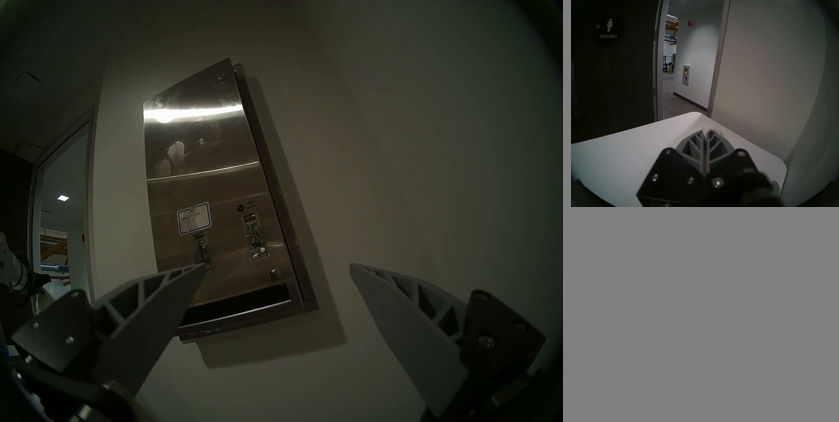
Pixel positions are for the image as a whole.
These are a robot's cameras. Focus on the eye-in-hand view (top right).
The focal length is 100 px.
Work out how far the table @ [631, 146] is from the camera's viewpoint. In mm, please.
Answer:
Approximately 282 mm
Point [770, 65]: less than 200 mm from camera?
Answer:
No
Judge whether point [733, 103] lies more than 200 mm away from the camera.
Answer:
Yes
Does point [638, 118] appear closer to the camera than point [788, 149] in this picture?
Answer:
No
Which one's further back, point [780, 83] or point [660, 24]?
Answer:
Point [660, 24]
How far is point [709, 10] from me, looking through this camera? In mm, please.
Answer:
Approximately 2211 mm
